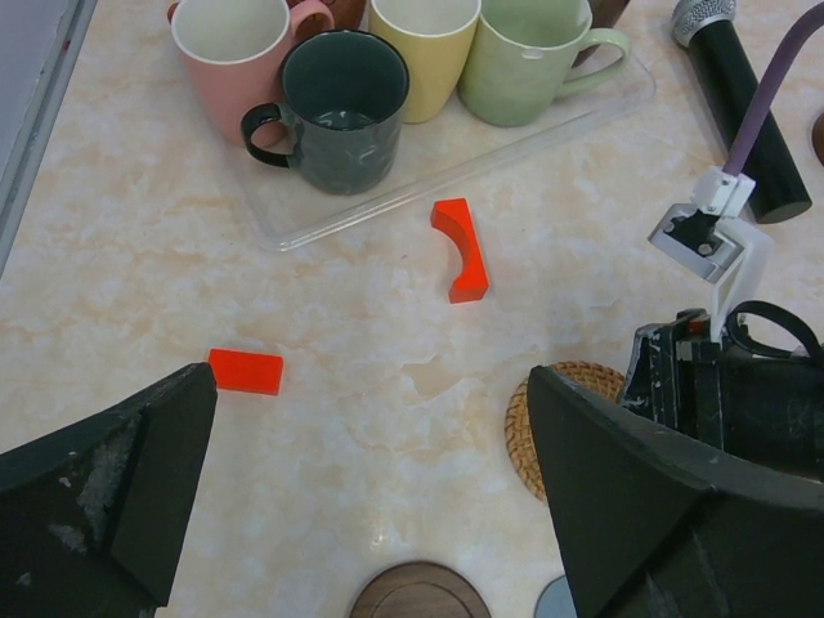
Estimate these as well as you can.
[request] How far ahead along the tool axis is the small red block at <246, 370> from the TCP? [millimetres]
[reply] The small red block at <246, 370> is 132 mm ahead.
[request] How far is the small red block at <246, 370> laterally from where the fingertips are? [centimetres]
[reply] 8.3 cm left or so.
